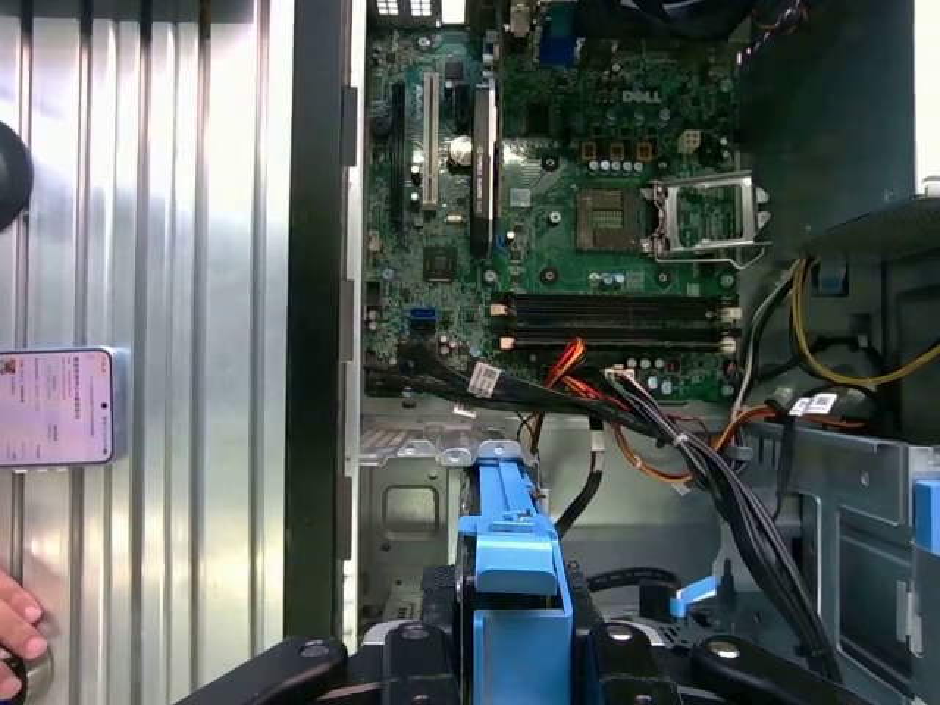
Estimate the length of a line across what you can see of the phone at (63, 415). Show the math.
Real span ≈ 7.6 cm
Endpoints: (63, 348), (63, 466)
Span in the image = 466 − 348 = 118 px
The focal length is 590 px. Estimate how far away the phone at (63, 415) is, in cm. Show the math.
Distance = focal length × real span / span in the image = 590 × 7.6 / 118 = 38.0 cm
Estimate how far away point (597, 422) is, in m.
0.33
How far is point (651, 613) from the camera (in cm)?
21.6
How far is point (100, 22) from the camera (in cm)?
39.1
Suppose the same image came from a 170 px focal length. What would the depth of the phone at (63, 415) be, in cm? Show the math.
Distance = focal length × real span / span in the image = 170 × 7.6 / 118 = 10.9 cm
